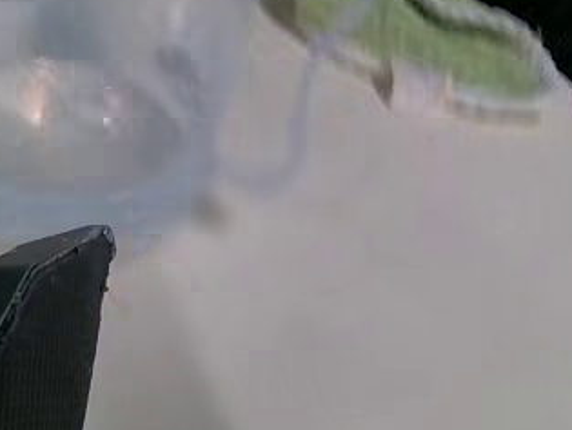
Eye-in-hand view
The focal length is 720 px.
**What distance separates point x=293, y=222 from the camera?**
21.2 cm

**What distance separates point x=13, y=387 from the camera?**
6.7 cm

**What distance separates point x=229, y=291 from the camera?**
18.5 cm

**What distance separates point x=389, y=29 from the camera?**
31.8 cm

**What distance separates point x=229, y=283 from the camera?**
18.7 cm

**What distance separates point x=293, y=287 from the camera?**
19.3 cm

